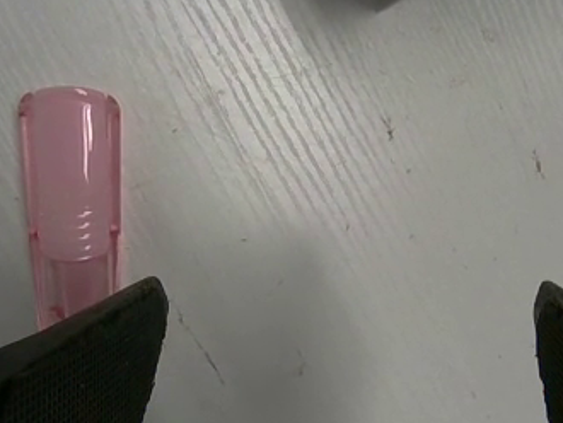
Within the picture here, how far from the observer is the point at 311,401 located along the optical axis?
23.2cm

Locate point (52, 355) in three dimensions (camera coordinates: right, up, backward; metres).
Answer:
(-0.034, -0.022, -0.104)

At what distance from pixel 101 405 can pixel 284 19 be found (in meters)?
0.14

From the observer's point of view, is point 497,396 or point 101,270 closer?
point 101,270

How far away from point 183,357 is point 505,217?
12.5 cm

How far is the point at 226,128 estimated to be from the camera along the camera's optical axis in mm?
218

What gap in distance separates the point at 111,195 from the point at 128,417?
8.9 centimetres

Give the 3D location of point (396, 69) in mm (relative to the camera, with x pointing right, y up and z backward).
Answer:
(40, 49, -228)

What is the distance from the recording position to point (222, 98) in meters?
0.22

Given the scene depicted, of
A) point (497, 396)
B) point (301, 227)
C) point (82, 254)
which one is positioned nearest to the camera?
point (82, 254)

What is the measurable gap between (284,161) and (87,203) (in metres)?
0.06

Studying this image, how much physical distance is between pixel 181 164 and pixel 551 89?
138mm

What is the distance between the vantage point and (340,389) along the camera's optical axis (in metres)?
0.23

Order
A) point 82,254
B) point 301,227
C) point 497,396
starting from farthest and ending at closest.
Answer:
1. point 497,396
2. point 301,227
3. point 82,254

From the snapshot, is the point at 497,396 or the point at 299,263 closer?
the point at 299,263

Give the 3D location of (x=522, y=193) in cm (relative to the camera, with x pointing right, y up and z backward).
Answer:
(9.1, 0.7, -24.3)

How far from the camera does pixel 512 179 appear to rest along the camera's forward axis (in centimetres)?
24.1

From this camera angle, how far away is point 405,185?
0.762 ft

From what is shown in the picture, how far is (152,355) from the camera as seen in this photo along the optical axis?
5.81 inches

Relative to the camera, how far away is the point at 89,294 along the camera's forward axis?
0.21m

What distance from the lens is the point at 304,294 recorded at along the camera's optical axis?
0.23 meters

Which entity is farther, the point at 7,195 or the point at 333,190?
the point at 333,190
